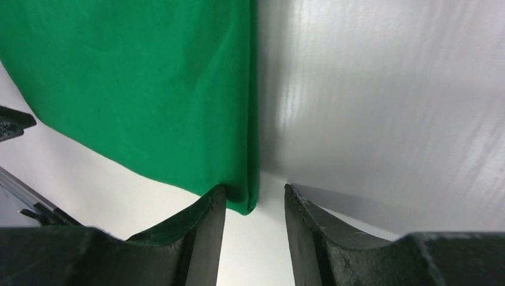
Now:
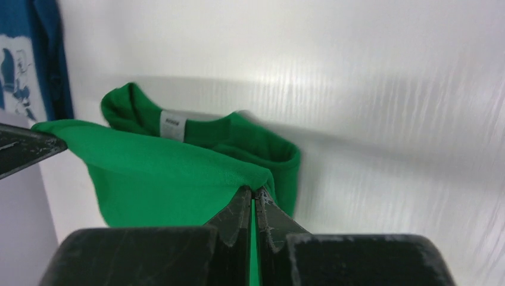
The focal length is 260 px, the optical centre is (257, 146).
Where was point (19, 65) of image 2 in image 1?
out of view
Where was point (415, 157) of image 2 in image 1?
out of view
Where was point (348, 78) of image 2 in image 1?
out of view
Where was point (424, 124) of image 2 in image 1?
out of view
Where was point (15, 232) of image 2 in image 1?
out of view
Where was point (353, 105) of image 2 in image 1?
out of view
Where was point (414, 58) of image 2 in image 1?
out of view
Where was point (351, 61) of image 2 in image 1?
out of view
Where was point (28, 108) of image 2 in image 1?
out of view
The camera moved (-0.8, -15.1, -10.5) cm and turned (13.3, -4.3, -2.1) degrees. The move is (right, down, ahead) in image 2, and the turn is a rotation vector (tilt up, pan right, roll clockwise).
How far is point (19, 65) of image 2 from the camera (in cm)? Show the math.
Same point in image 1: out of view, so can't triangulate
Depth ~ 40.5 cm
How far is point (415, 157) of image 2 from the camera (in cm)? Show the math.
Same point in image 1: out of view, so can't triangulate
Depth ~ 14.3 cm
